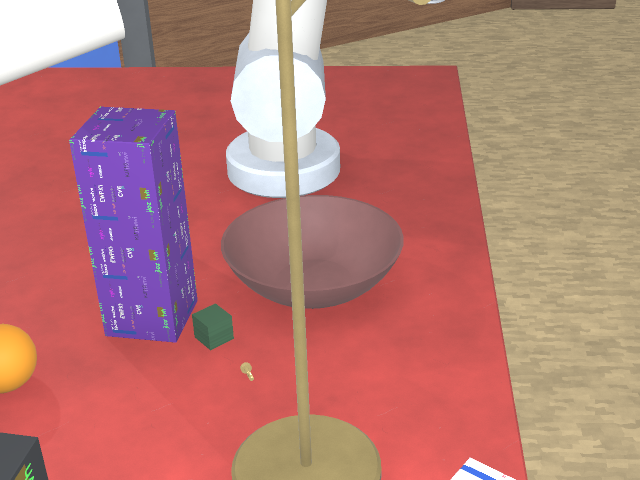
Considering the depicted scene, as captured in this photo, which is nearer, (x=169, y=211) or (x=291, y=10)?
(x=291, y=10)

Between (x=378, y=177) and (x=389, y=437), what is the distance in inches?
17.73

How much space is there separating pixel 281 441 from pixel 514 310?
135.8cm

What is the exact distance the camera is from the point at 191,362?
0.86 meters

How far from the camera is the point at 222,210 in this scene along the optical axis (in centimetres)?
109.5

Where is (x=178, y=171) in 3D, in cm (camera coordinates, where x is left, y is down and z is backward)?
(12.7, -6.2, -85.4)

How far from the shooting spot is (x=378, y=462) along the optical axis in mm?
728

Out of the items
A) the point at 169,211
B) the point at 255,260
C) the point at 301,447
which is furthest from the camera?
the point at 255,260

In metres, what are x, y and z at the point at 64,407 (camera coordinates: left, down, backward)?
(0.218, 0.143, -0.812)

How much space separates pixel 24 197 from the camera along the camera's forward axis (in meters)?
1.14

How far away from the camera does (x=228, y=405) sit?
2.651 ft

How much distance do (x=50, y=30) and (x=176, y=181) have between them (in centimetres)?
32.3

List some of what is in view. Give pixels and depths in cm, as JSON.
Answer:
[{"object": "bowl", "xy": [328, 249], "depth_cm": 100.0}, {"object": "box", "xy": [136, 221], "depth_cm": 82.0}]

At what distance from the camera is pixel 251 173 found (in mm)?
1105

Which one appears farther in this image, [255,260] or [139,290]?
[255,260]

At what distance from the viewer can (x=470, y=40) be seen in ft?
11.32

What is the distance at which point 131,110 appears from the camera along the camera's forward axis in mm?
835

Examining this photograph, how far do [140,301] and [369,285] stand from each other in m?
0.21
